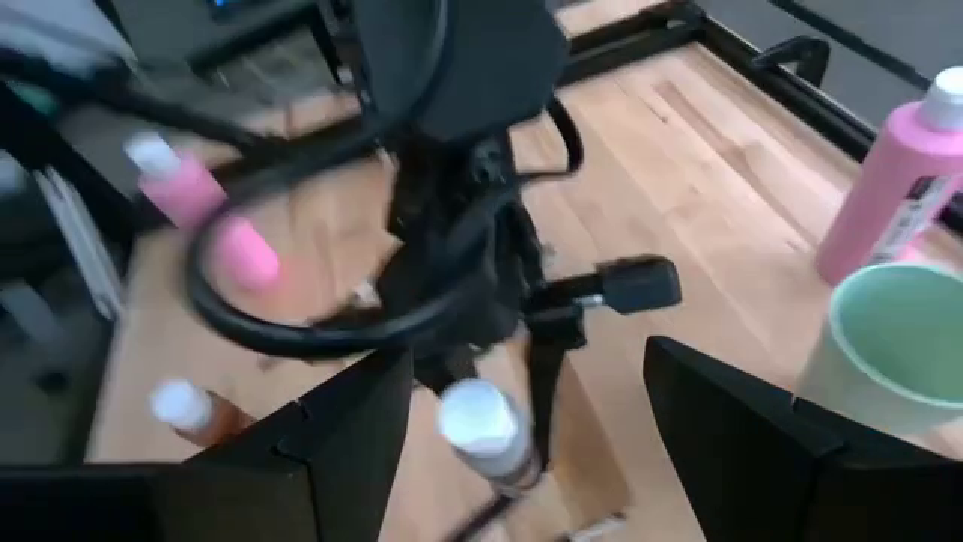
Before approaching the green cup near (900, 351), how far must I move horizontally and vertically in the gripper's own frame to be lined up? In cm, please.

23.8 cm to the right; 9.4 cm down

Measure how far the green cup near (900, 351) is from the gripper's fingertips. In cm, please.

approx. 30.2 cm

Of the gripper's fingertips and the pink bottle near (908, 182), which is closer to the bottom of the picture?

the gripper's fingertips

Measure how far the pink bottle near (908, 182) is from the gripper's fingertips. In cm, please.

approx. 30.4 cm

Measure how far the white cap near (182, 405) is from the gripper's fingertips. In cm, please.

approx. 29.6 cm

